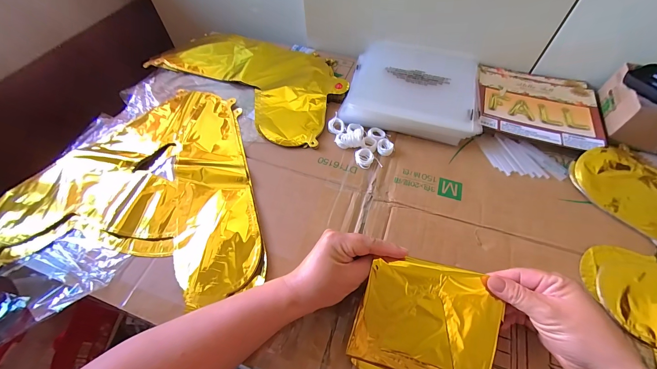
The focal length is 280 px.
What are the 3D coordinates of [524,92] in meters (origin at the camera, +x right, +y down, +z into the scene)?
(0.359, -0.170, 0.514)

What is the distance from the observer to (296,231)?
0.382 m

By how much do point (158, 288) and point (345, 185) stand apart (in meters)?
0.286

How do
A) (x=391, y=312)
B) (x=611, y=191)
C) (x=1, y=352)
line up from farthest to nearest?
(x=1, y=352), (x=611, y=191), (x=391, y=312)

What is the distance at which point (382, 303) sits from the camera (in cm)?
29.4

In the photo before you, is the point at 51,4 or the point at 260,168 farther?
the point at 51,4

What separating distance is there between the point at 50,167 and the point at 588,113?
2.951 ft

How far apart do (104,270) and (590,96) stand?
81.5 cm

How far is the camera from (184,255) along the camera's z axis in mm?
359

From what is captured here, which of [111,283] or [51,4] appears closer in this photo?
[111,283]

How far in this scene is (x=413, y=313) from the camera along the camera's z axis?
291 mm

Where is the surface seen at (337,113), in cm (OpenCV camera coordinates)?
(1.6, -12.3, 48.6)

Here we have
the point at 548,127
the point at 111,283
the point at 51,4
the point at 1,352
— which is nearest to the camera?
the point at 111,283

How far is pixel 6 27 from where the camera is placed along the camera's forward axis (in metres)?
0.700

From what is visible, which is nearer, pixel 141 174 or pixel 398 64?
pixel 141 174

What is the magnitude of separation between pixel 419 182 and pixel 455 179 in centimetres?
5.7

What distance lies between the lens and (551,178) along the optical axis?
0.426 metres

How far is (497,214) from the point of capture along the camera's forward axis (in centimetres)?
38.9

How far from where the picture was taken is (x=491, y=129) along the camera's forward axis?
0.465 metres

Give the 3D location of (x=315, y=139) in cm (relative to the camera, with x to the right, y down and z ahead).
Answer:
(-2.2, -7.5, 46.9)

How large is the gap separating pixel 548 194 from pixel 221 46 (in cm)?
67.3

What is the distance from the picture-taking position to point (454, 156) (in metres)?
0.450

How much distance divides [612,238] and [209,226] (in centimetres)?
53.2
